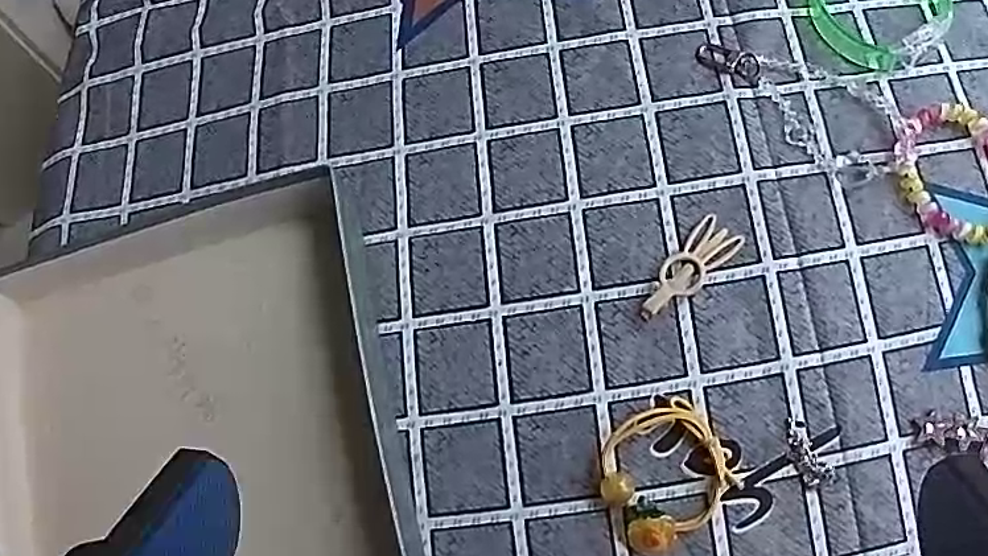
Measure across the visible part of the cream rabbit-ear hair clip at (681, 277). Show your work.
Actual size ≈ 5.5 cm
Edges: (646, 319), (725, 228)
Size in the image = √((725 − 646)² + (319 − 228)²) = 121 px
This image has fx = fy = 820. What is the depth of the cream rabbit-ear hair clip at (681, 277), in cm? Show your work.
Distance = focal length × actual size / size in the image = 820 × 5.5 / 121 = 37.3 cm
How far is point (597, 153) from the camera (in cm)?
38.2
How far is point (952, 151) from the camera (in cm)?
36.8
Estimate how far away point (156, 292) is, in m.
0.368
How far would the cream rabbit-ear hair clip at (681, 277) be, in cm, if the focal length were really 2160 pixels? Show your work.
Distance = focal length × actual size / size in the image = 2160 × 5.5 / 121 = 98.2 cm
